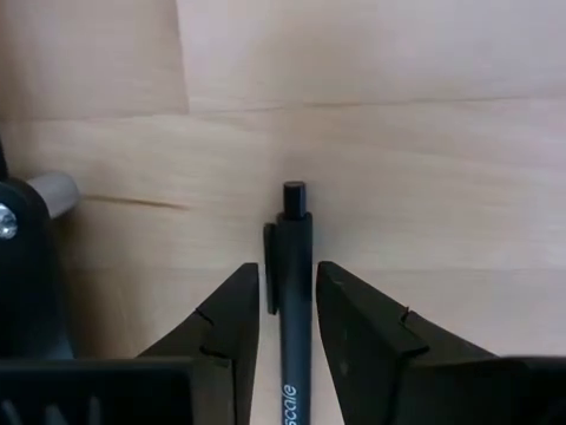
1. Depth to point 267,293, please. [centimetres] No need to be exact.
12 centimeters
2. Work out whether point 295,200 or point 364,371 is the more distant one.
point 295,200
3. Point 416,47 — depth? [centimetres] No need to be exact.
9 centimeters
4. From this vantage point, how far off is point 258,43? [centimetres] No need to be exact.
10 centimeters
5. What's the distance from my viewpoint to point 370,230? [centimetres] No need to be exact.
11 centimeters
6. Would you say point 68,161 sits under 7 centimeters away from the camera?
no
